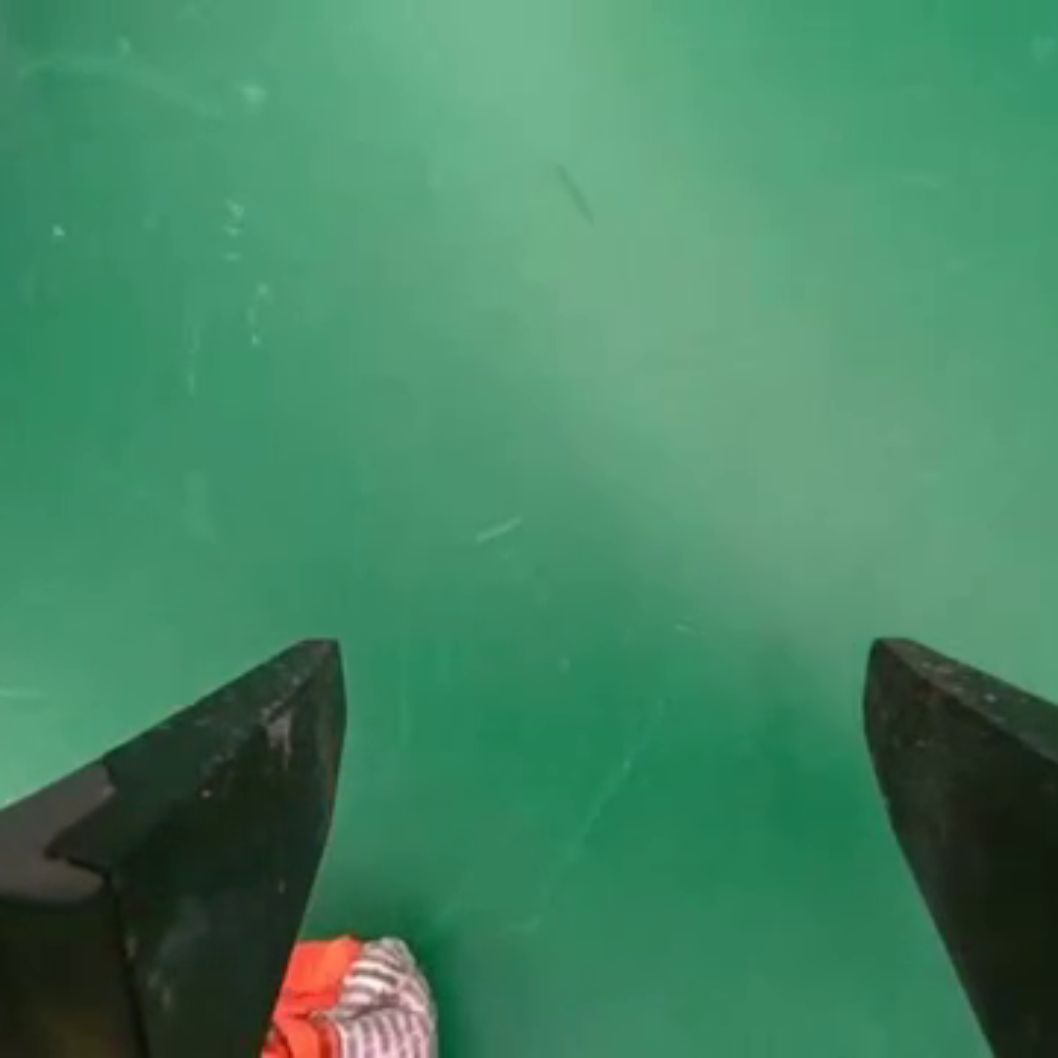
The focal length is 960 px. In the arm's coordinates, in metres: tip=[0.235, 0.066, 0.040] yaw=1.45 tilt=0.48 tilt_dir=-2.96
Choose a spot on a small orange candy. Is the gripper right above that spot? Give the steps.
Small orange candy: at (339, 1003)
Going straight down, the gripper lands at: (627, 664)
Error right in the image ~ -0.039 m
Error up in the image ~ -0.046 m
Image right, in the arm's axes = (cos(yaw), sin(yaw)) = (cos(1.45), sin(1.45)) = (0.121, 0.993)
Image up, in the arm's axes = (-sin(yaw), cos(yaw)) = (-0.993, 0.121)
Move = error right * image right + error up * image up = -0.039 * (0.121, 0.993) + (-0.046) * (-0.993, 0.121) = (0.041, -0.044) m
New position = tip + move = (0.235, 0.066) + (0.041, -0.044) = (0.276, 0.022) m
Distance to move = sqrt(0.041**2 + (-0.044)**2) = 0.060 m
Lined up (within 0.02 m)? 0.060 >= 0.02, so no
